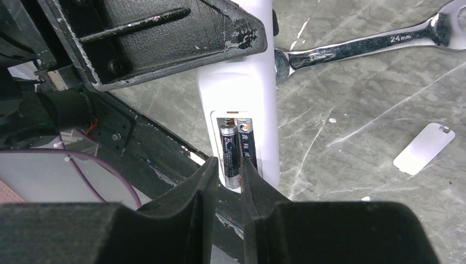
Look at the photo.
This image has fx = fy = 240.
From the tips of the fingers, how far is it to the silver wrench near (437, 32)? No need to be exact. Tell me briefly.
Measured from the fingertips, the silver wrench near (437, 32) is 24 centimeters away.
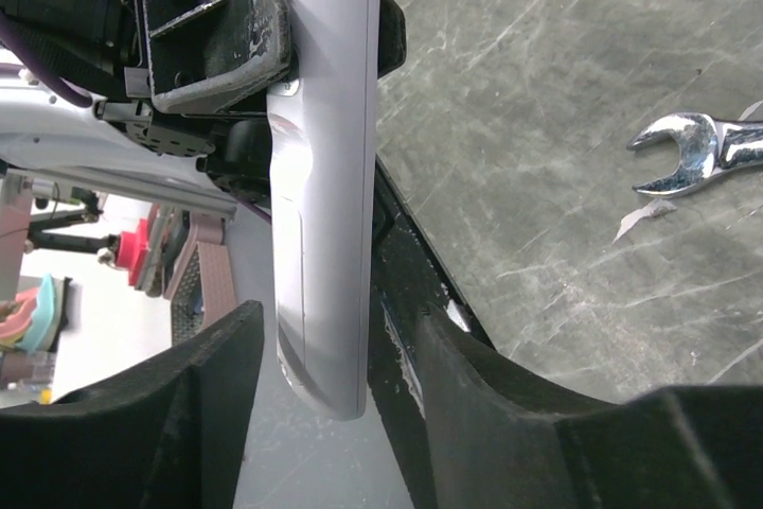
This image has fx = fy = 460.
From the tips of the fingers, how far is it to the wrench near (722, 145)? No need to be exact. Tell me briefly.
Measured from the fingertips, the wrench near (722, 145) is 20 centimeters away.
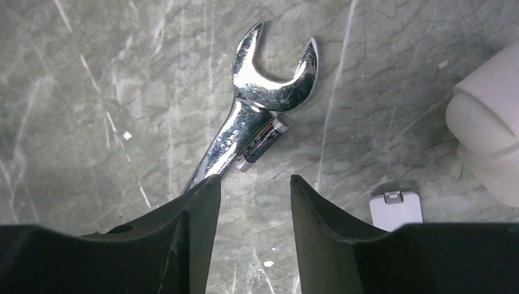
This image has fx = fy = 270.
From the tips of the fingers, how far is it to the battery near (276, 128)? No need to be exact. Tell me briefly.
Measured from the fingertips, the battery near (276, 128) is 3 centimeters away.
